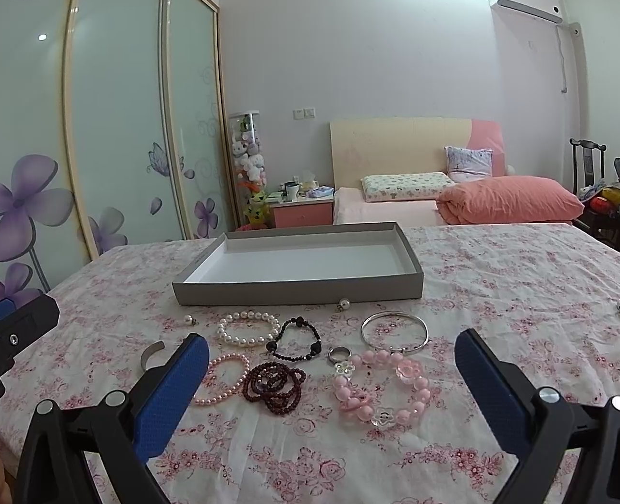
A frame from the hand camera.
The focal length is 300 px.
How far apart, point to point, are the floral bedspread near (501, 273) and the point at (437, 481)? They're about 32.0cm apart.
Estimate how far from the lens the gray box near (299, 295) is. 35.3cm or so.
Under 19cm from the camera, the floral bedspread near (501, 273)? No.
